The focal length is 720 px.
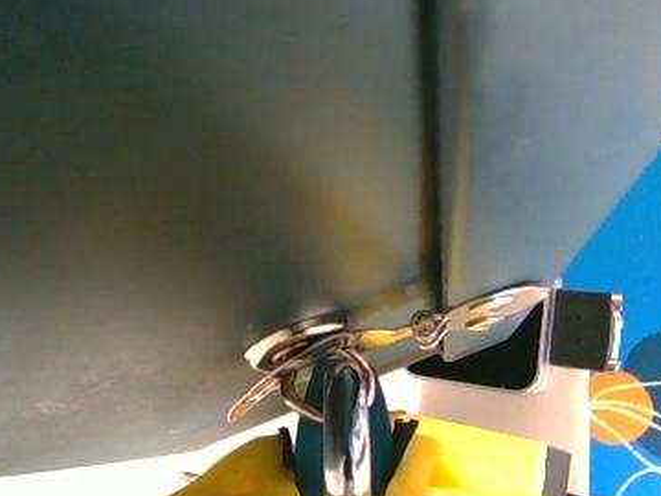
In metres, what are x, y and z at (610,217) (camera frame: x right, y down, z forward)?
(0.242, -0.026, 0.621)

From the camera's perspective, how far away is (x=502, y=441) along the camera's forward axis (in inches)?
5.26

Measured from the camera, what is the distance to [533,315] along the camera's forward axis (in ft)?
0.678

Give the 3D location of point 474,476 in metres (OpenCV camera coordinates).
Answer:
(0.016, 0.026, 0.083)

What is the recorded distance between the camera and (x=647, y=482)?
1.968 ft

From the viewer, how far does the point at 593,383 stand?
616 millimetres

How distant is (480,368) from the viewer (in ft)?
0.690

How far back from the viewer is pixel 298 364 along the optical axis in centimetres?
9.3

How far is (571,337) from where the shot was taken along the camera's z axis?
0.211m

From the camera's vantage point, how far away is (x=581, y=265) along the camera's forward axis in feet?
2.044

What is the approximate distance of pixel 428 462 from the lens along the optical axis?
86mm

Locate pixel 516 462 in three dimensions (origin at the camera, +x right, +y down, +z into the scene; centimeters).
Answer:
(3.4, 3.9, 13.3)
